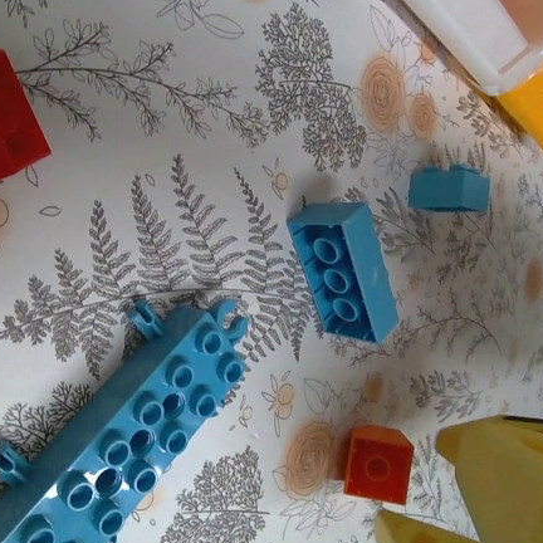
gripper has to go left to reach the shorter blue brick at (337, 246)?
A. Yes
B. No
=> B
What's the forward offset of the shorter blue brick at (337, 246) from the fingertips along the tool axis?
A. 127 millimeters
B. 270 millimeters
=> A
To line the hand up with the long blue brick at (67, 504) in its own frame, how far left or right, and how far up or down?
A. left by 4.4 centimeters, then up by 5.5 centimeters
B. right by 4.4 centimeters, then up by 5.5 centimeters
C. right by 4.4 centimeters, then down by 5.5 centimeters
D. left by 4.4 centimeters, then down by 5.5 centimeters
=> D
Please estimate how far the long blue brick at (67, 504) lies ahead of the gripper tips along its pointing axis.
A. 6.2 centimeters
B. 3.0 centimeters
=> B
